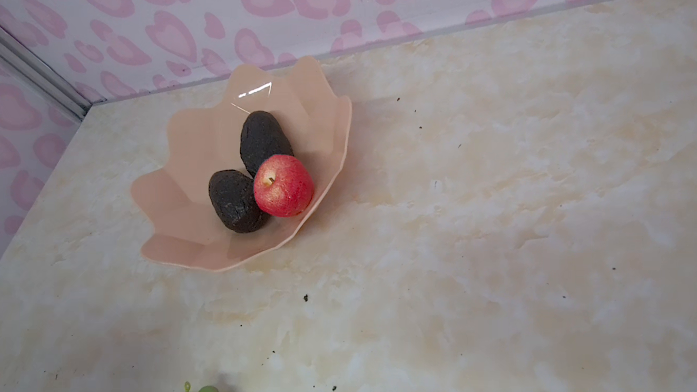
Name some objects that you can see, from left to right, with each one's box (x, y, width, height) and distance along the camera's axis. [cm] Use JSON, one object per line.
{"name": "pink scalloped bowl", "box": [131, 57, 220, 214], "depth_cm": 37.5}
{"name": "dark avocado", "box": [209, 169, 61, 64], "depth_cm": 35.2}
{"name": "dark avocado", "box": [240, 111, 53, 66], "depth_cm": 37.3}

